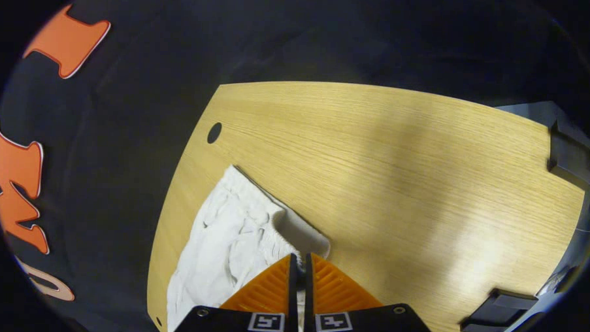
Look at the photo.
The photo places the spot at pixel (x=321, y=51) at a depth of 22.4 inches.
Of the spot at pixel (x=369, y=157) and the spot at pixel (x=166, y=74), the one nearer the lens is the spot at pixel (x=369, y=157).
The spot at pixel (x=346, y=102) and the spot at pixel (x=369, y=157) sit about 3.7 inches from each other.
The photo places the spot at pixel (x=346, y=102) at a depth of 10.0 inches.
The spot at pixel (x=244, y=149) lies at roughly 13.6 inches from the camera.
